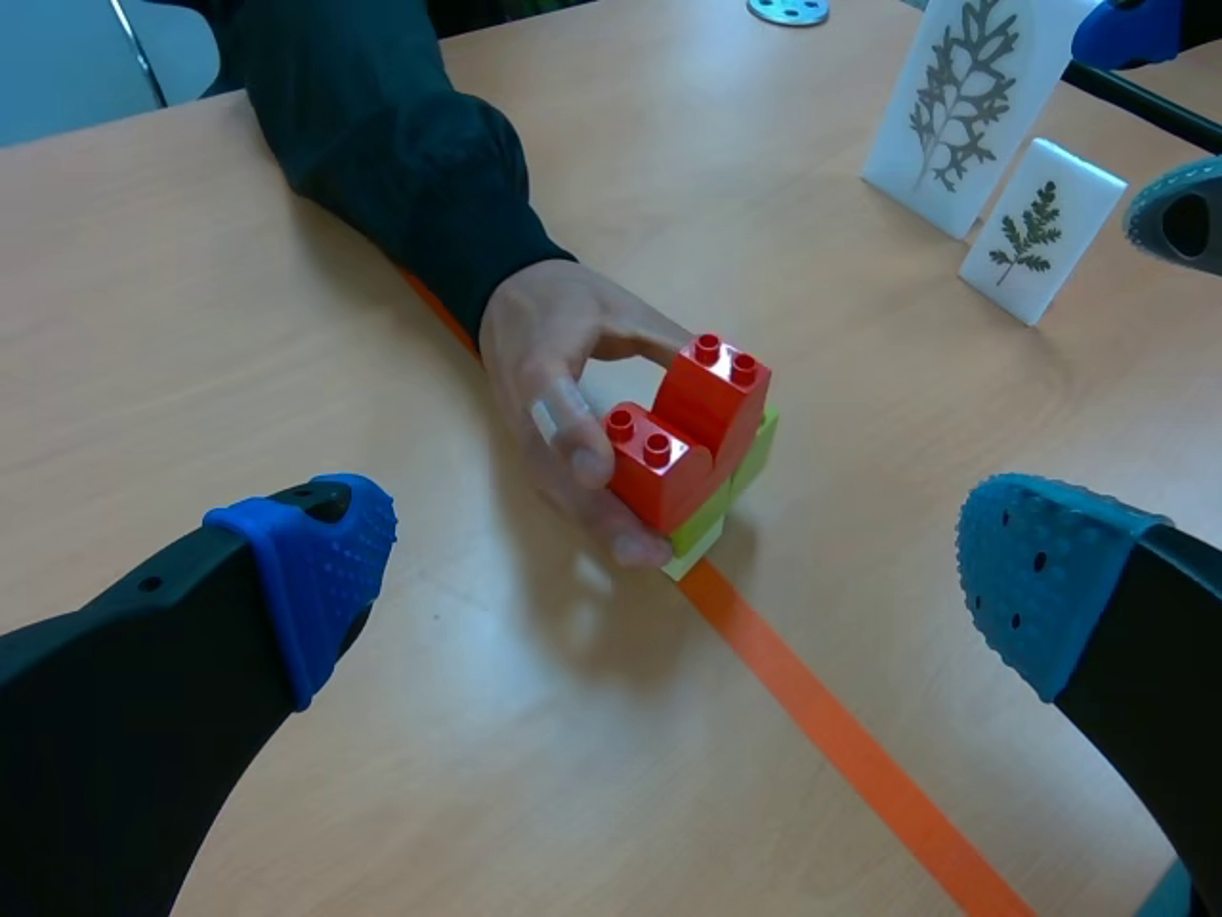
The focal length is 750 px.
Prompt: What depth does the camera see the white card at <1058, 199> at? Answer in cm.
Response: 38.2

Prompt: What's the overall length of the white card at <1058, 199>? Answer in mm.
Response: 86

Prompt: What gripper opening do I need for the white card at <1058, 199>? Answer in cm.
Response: 5.1

